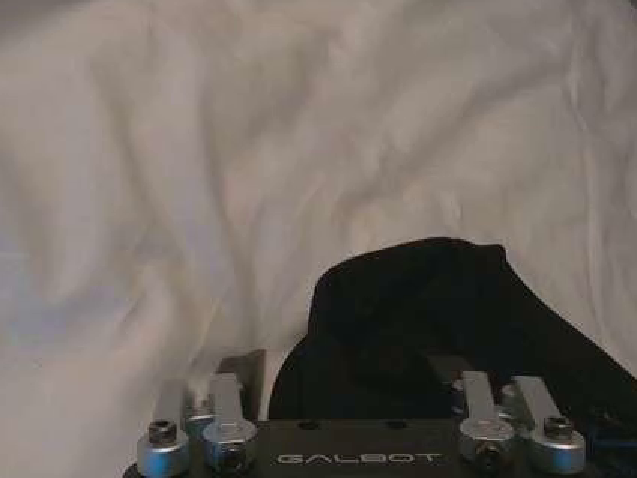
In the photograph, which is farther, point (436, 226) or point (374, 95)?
point (374, 95)

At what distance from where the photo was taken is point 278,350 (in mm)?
205

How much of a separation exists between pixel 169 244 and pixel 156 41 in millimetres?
110

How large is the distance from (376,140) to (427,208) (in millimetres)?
48

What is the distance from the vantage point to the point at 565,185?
16.64 inches

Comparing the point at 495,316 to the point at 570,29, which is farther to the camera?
the point at 570,29

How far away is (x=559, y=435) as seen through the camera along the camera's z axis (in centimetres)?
13.1

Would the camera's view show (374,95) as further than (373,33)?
No

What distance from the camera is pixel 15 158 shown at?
0.184m

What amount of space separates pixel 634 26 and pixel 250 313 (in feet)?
3.684

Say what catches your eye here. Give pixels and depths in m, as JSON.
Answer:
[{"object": "shirt", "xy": [457, 317], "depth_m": 0.250}]

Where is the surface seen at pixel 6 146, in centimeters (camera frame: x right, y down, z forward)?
(-9.8, -2.9, 18.5)

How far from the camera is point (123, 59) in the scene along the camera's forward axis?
24.2 cm

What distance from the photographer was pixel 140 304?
0.602 feet

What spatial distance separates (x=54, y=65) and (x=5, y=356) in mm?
116

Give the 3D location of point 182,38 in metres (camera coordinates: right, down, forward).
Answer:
(-0.063, -0.093, 0.273)

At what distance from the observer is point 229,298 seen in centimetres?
20.0

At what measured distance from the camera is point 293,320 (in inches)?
8.50
